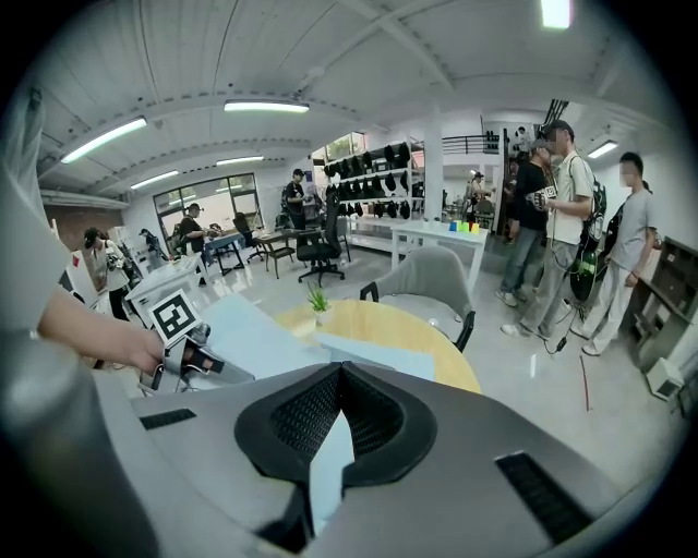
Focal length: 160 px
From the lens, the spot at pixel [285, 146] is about 342 cm away.
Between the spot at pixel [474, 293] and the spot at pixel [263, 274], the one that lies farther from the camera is the spot at pixel [263, 274].
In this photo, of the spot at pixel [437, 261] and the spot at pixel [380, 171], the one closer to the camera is the spot at pixel [437, 261].
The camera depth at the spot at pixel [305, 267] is 284 cm.
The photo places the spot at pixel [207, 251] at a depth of 265 cm.
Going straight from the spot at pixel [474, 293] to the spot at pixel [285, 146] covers 509 cm.
